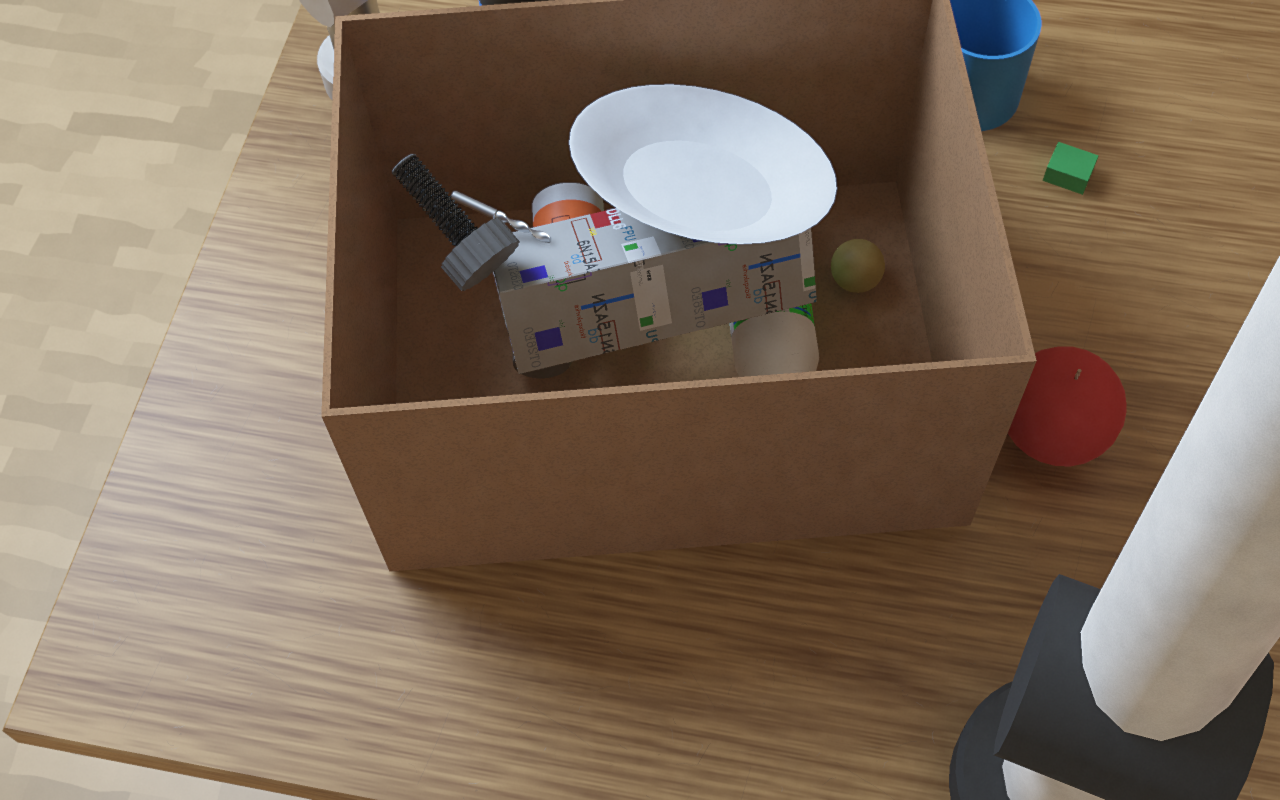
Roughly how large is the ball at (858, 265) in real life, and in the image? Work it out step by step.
Actual span: about 3.9 cm
Endpoints: (858, 239), (858, 292)
Apparent span = 292 - 239 = 53 px
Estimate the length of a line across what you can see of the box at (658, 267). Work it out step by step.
Actual span: about 20.4 cm
Endpoints: (501, 306), (810, 231)
Apparent span = sqrt((810 - 501)^2 + (306 - 231)^2) = 318 px
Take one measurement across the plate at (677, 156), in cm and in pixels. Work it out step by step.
Actual span: about 17.2 cm
Endpoints: (572, 128), (833, 199)
Apparent span = sqrt((833 - 572)^2 + (199 - 128)^2) = 270 px
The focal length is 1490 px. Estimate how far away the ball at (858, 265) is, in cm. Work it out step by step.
Distance = focal length * actual span / apparent span = 1490 * 3.9 / 53 = 109.6 cm
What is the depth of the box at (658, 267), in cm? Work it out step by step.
Distance = focal length * actual span / apparent span = 1490 * 20.4 / 318 = 95.6 cm
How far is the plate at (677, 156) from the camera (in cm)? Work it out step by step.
Distance = focal length * actual span / apparent span = 1490 * 17.2 / 270 = 94.9 cm
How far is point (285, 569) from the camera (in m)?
1.021
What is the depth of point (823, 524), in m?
1.004
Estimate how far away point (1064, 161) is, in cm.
115.4
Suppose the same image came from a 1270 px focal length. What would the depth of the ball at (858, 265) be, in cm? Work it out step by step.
Distance = focal length * actual span / apparent span = 1270 * 3.9 / 53 = 93.5 cm
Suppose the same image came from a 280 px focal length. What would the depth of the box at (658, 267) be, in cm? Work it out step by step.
Distance = focal length * actual span / apparent span = 280 * 20.4 / 318 = 18.0 cm
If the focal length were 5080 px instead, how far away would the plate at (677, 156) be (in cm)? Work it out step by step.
Distance = focal length * actual span / apparent span = 5080 * 17.2 / 270 = 323.6 cm
